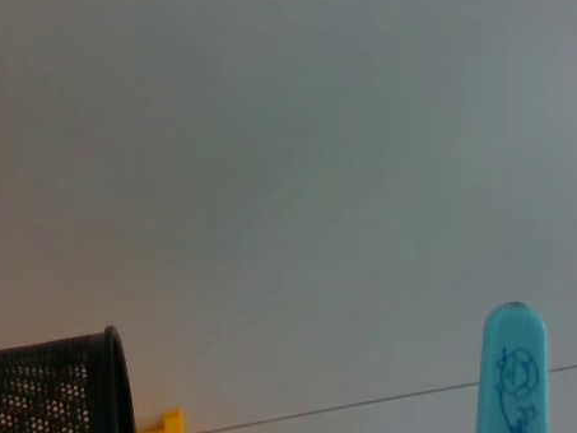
Relative to the pen holder @ (28, 429), the spot at (275, 222) is further back by 178 millimeters.
The camera depth at the spot at (326, 190) is 417 millimeters.
Measured point to point, the spot at (181, 84) and the pen holder @ (28, 429) are 178 millimeters apart.
Of the spot at (181, 84) and the spot at (564, 222), the more distant from the viewpoint is the spot at (564, 222).
The estimated depth of the spot at (218, 194) from the camera is 405 millimeters.
The camera depth at the spot at (139, 166) is 386 millimeters.
